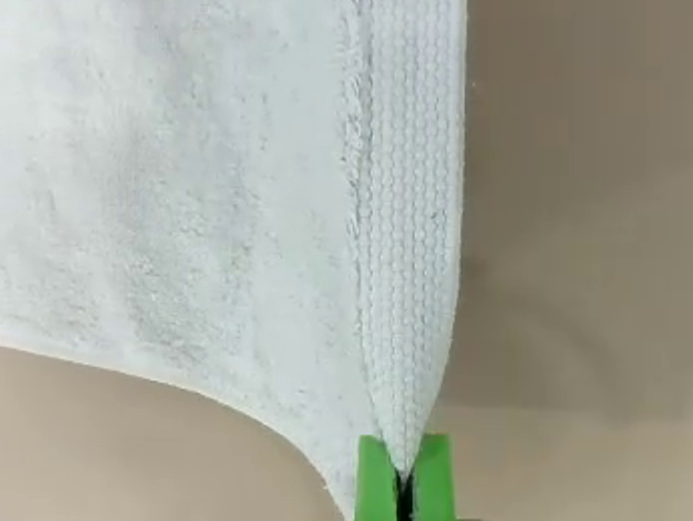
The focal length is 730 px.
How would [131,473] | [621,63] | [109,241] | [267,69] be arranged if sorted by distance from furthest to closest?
[131,473], [109,241], [267,69], [621,63]

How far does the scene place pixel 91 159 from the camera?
0.807ft

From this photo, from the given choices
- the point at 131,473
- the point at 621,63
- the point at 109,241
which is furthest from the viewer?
the point at 131,473

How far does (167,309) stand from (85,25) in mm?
105

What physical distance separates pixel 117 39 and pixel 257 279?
96 millimetres

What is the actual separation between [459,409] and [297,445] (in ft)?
0.20

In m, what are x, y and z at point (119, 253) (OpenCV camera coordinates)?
(-0.082, -0.003, 0.254)

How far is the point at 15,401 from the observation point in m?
0.29

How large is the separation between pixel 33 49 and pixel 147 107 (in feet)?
0.17

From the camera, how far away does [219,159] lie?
23.5 cm

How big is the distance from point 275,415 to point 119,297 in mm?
72

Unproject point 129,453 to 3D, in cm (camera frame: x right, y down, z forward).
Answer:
(-8.9, 7.7, 27.9)

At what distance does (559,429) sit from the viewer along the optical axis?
233mm

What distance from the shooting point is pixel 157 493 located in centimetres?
28.1

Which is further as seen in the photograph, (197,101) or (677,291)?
(197,101)

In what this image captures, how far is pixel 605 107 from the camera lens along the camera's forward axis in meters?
0.20

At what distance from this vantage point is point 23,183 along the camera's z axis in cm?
25.6

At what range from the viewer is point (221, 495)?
0.896 feet

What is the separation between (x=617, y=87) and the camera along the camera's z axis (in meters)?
0.20

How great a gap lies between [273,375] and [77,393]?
0.287 feet

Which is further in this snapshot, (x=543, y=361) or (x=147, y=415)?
(x=147, y=415)

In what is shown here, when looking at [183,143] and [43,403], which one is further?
[43,403]

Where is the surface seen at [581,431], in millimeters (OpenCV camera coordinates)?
(79, 58, 231)
